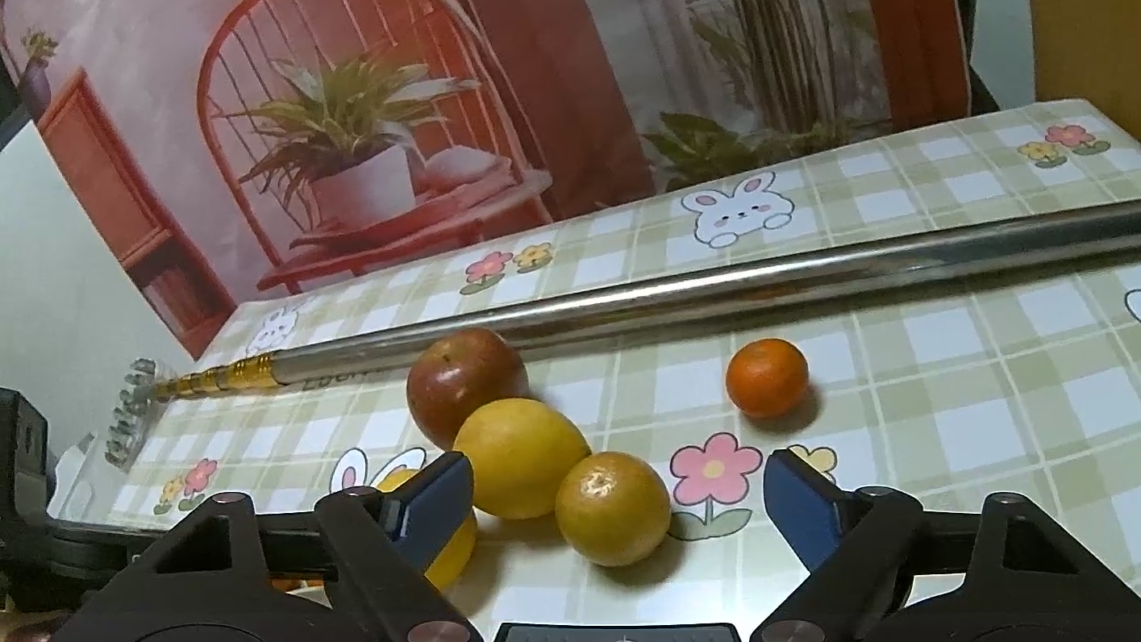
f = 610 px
[request] Would the small mandarin make it through a 5.1 cm-wide passage? (Y/N)
[reply] Y
[request] Is the greenish-yellow citrus more than 2 cm in width? (Y/N)
[reply] Y
[request] How far from the greenish-yellow citrus near (614, 509) is the small mandarin near (765, 376) (centimetres)?
[reply] 8.8 cm
[request] distance from camera to the greenish-yellow citrus (centimetres)?
[reply] 22.1 cm
